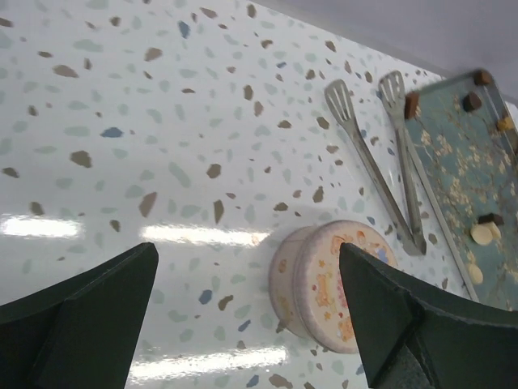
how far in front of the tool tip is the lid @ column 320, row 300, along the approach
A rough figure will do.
2 in
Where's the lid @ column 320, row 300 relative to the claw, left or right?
Right
